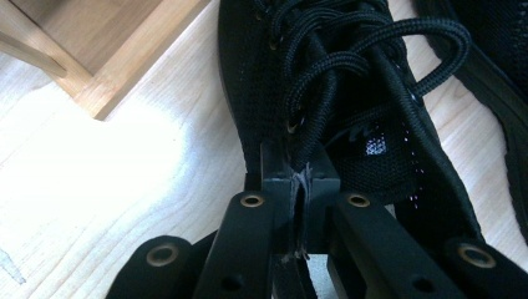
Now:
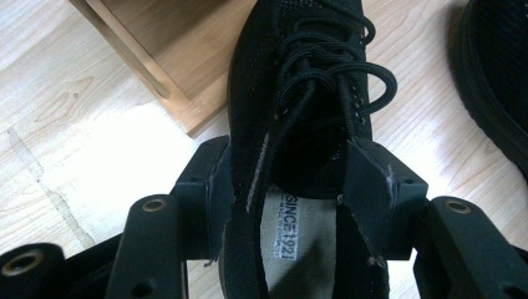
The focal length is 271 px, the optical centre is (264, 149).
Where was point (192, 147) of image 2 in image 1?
[107, 132]
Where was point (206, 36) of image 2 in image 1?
out of view
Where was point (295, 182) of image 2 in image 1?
moved
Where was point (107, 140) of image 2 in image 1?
[4, 136]
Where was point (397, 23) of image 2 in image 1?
out of view
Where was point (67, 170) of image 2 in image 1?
out of view
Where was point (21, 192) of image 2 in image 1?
out of view
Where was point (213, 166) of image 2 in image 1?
on the gripper
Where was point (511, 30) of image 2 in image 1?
out of view
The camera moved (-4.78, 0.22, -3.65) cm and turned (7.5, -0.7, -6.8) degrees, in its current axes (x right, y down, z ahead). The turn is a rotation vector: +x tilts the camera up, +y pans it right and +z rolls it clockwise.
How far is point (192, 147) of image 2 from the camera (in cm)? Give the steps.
Match in image 1: (107, 132)
Lens distortion: small
Without the rotation = (107, 132) rotated by (-7.5, 0.7, 6.8) degrees = (113, 149)
Disparity in x = 113 - 192 = -79 px
Pixels from centre = 113 - 264 = -151 px
Depth = (focal length * move right - pixels from centre * move ahead) / disparity = (271 * (-4.78) - (-151) * (-3.65)) / (-79) = (-1295.38 - 551.15) / (-79) = -1846.53 / (-79) = 23.4 cm
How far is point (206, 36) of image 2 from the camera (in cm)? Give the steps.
Match in image 1: out of view, so can't triangulate
Depth ≈ 24.5 cm
